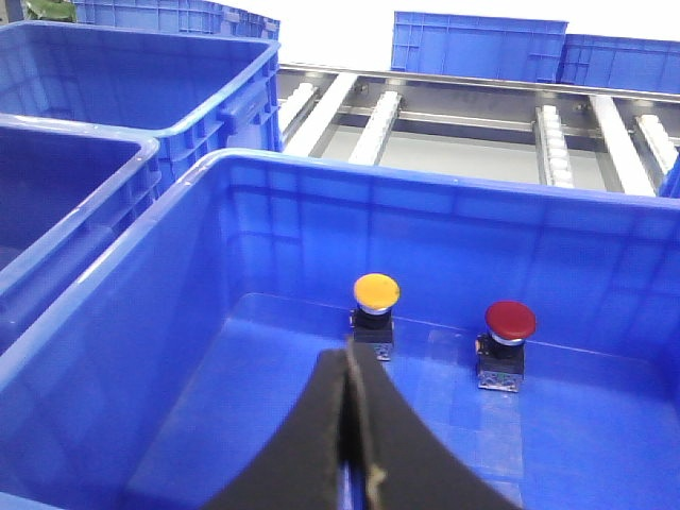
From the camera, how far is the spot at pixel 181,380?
approx. 418 millimeters

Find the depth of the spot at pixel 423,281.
approx. 456 millimeters

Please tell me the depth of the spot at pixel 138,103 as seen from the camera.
approx. 783 millimeters

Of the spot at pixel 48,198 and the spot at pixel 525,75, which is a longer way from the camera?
the spot at pixel 525,75

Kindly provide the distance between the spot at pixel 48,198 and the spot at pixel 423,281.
approx. 363 millimeters

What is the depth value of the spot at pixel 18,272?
approx. 330 millimeters

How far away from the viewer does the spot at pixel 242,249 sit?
approx. 482 millimeters

